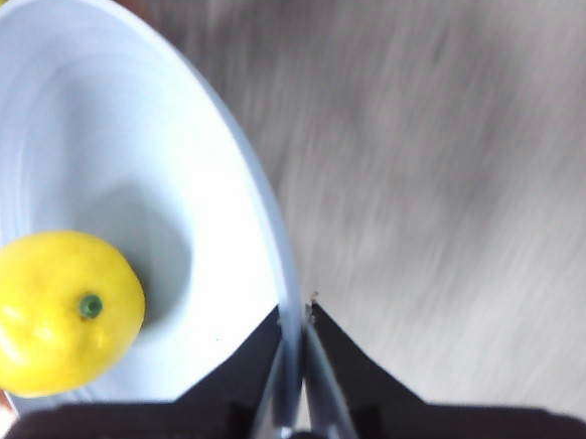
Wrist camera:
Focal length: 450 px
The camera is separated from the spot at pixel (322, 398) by 3.9 inches.
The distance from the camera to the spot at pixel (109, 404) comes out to 2.3 inches.
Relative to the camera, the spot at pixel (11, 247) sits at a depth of 6.1 inches.
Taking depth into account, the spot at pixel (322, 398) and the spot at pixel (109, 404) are 2.0 inches apart.
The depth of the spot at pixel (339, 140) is 9.0 inches.
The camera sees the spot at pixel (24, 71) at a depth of 7.2 inches.
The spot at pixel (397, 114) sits 8.4 inches from the camera.
